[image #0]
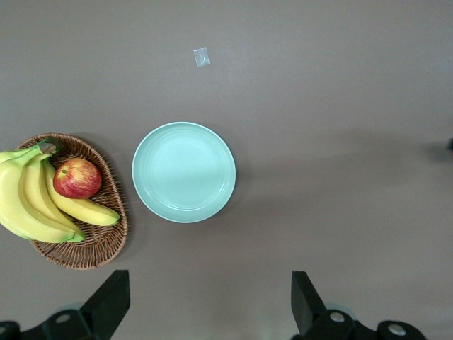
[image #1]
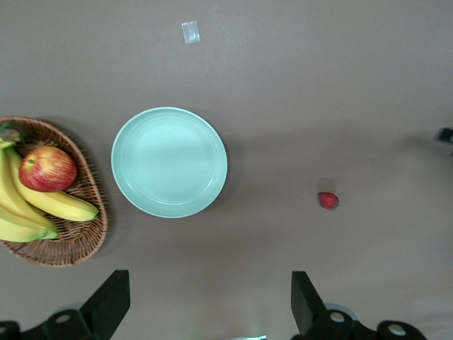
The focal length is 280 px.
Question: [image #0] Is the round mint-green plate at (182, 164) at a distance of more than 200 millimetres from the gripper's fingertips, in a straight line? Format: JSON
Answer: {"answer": true}

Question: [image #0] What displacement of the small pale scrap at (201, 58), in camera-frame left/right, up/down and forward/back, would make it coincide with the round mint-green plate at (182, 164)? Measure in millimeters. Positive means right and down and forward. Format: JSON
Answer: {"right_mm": -41, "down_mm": 194, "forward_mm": 40}

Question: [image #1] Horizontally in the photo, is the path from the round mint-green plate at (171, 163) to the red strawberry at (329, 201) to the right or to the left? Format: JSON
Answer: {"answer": "right"}

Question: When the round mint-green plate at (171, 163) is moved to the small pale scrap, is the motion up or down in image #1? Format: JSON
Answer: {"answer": "up"}

